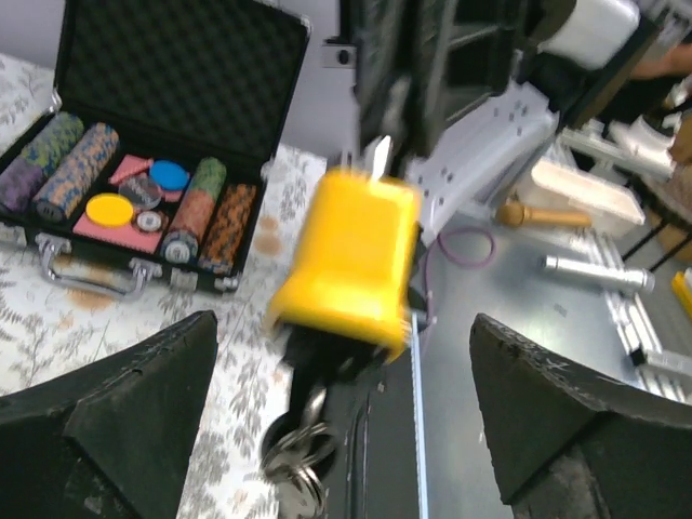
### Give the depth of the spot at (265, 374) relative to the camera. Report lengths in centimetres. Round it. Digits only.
51

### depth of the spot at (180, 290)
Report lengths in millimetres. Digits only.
537

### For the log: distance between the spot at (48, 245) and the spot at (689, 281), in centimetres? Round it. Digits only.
299

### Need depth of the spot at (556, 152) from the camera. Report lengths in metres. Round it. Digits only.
1.15

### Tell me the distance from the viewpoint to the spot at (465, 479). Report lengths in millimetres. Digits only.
505

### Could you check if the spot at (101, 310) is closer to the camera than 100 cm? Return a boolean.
true

